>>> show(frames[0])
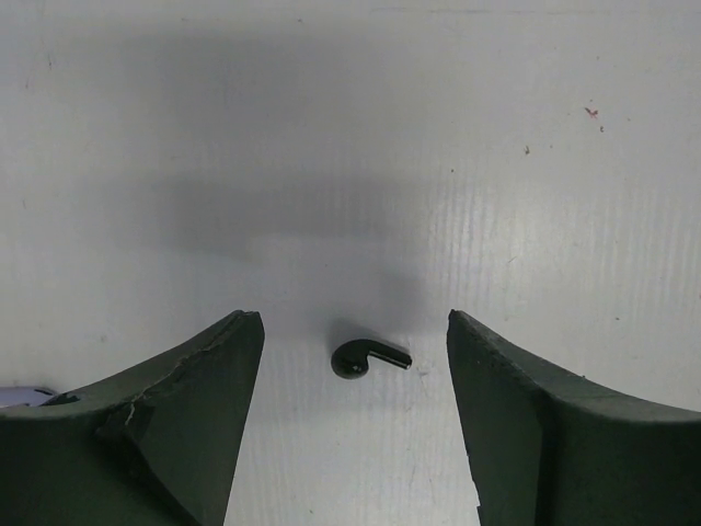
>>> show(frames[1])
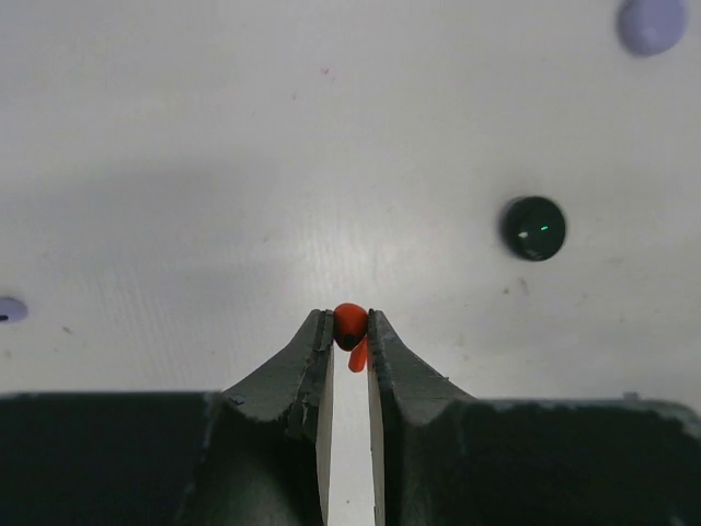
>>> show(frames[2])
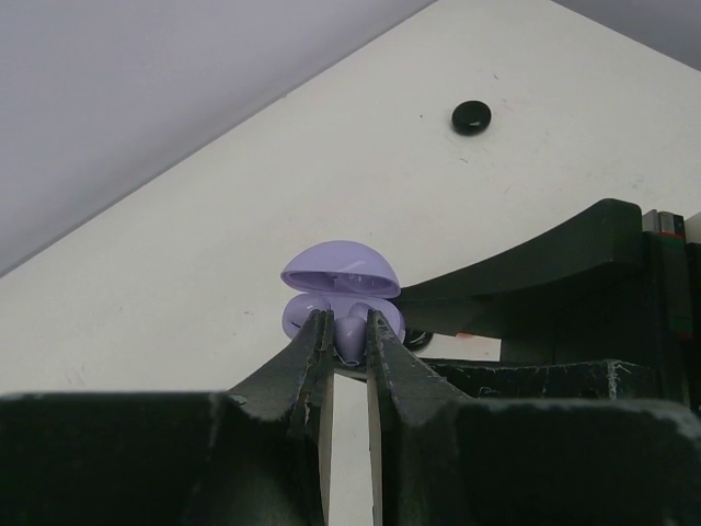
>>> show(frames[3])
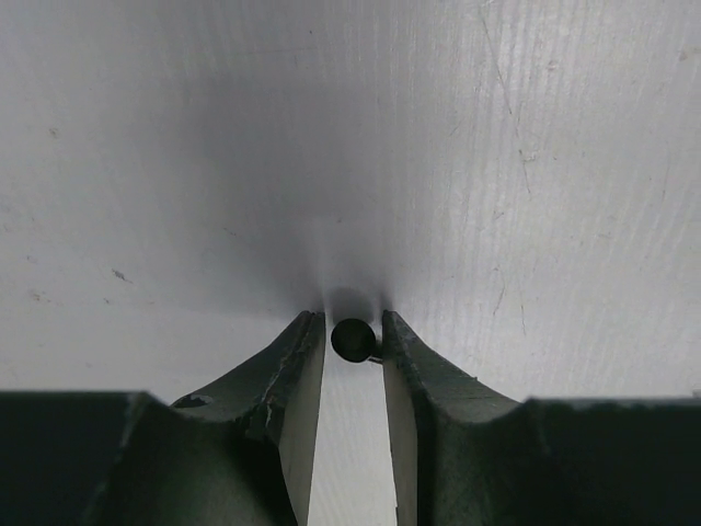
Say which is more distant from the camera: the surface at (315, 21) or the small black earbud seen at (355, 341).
small black earbud seen at (355, 341)
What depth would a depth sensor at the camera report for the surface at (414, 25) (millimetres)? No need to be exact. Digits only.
102
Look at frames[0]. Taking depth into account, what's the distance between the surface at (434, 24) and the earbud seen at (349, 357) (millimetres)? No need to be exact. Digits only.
130
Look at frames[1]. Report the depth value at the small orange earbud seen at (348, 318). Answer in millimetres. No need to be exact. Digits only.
140
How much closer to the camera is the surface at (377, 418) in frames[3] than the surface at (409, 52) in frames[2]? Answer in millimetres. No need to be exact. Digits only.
470
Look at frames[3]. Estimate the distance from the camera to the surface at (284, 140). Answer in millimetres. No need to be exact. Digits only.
118
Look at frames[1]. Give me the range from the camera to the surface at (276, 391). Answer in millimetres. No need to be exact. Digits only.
78
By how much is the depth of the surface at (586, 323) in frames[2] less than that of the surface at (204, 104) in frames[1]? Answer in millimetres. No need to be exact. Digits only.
137
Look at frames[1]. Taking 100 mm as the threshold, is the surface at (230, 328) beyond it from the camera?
Yes.
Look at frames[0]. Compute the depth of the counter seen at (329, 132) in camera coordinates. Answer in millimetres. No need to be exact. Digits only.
161
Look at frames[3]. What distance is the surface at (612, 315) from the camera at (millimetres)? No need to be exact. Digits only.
146
